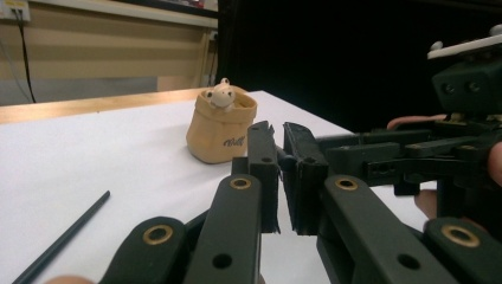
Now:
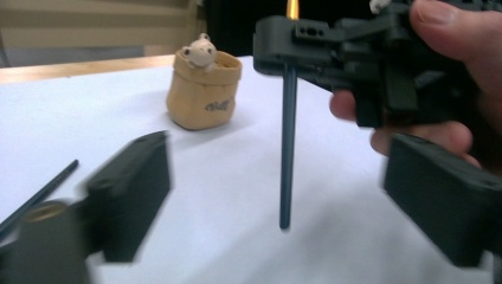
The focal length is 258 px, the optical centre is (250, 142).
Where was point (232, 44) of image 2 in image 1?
[241, 76]
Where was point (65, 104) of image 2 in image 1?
[96, 138]
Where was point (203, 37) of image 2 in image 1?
[223, 81]
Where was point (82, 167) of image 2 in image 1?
[113, 197]
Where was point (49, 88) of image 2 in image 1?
[81, 122]
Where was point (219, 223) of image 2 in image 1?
hidden
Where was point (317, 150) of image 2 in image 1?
hidden
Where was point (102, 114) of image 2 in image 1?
[128, 147]
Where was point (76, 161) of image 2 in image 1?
[108, 192]
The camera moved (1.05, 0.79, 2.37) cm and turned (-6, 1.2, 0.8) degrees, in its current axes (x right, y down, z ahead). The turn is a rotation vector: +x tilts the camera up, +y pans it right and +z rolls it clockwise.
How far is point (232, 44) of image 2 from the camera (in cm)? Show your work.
Same point in image 1: (241, 76)
Lens distortion: small
Without the rotation = (241, 76) rotated by (6, -1.2, -0.8) degrees = (234, 46)
Parallax in x = 234 - 232 = 2 px, too small to triangulate
Depth by eye ≈ 138.1 cm
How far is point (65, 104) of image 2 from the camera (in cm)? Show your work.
Same point in image 1: (96, 138)
Lens distortion: small
Without the rotation = (96, 138) rotated by (6, -1.2, -0.8) degrees = (87, 113)
Parallax in x = 87 - 65 = 22 px
Pixels from centre = 87 - 250 = -163 px
Depth = (focal length × move right - pixels from centre × move ahead) / parallax = (258 × 1.05 - (-163) × 2.37) / 22 = (270.9 - (-386.31)) / 22 = 657.21 / 22 = 29.9 cm
